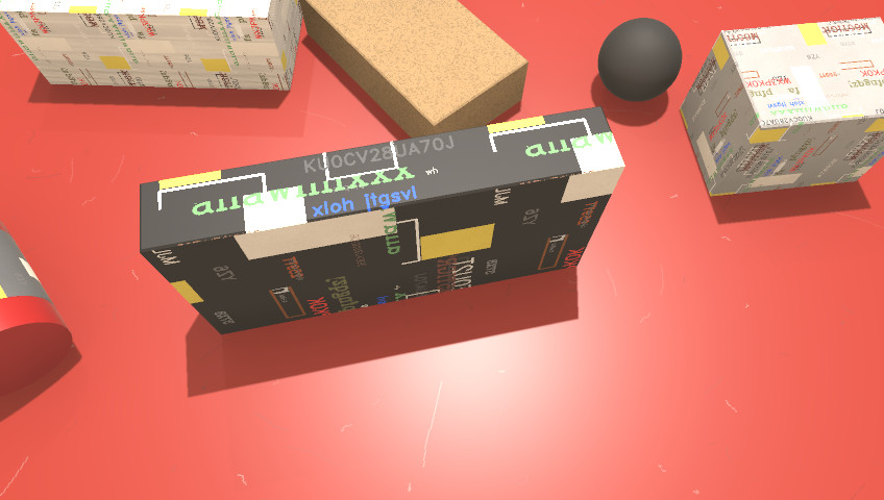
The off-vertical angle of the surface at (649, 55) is 53°.
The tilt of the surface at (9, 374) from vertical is 0°.
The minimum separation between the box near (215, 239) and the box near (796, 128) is 79 mm.
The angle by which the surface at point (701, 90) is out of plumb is 0°.
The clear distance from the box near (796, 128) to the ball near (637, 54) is 9 mm.
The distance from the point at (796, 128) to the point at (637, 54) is 83 mm.
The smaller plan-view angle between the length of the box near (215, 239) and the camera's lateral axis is 12°.
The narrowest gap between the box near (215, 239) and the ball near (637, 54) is 74 mm.
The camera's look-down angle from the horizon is 64°.
